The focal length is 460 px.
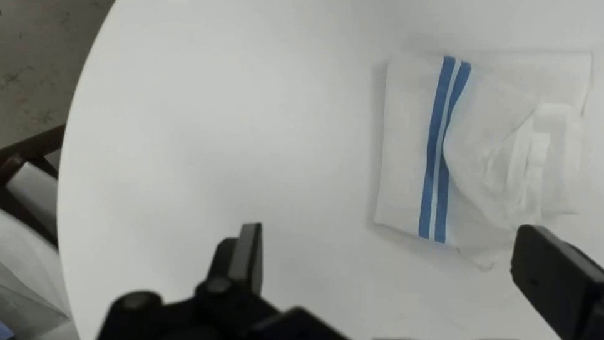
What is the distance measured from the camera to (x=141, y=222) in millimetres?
486

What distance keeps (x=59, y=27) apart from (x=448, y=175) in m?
1.140

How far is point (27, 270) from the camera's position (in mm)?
681

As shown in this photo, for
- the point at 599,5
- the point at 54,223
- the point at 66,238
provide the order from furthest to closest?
the point at 54,223 → the point at 66,238 → the point at 599,5

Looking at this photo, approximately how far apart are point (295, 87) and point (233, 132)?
7.6 centimetres

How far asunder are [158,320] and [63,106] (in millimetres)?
1318

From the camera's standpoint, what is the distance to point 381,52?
43.5cm

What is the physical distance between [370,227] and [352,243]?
2.5cm

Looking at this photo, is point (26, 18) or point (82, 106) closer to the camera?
point (82, 106)

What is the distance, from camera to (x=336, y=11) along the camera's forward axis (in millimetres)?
431

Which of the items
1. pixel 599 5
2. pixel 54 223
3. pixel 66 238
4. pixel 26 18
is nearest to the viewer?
pixel 599 5

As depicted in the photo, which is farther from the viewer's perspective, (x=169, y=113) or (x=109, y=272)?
(x=109, y=272)

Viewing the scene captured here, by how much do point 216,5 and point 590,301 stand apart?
1.311 ft

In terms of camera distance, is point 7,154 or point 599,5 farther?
point 7,154

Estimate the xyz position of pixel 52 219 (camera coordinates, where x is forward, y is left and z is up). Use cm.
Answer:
(82.4, 45.1, -9.0)

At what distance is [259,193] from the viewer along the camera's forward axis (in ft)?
1.546

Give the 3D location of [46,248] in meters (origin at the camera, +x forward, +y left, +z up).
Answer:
(0.676, 0.380, -0.117)

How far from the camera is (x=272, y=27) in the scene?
43.7 cm

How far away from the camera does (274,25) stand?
17.18 inches

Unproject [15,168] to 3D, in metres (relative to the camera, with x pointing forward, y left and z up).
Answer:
(0.811, 0.508, 0.003)

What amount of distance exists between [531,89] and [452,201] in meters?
0.127

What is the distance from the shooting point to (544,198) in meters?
0.458

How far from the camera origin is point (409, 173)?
0.458m
